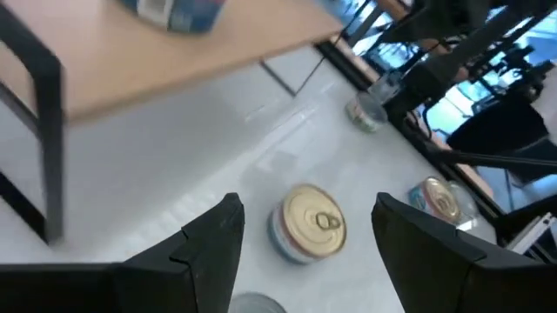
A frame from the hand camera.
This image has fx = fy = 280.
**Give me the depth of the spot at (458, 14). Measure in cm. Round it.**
About 33cm

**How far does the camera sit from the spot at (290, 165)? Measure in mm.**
About 418mm

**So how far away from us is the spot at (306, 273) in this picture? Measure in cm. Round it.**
About 33cm

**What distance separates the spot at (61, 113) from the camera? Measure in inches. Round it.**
About 5in

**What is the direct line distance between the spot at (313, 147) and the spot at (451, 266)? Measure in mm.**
About 414mm

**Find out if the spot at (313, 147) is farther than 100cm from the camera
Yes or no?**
No

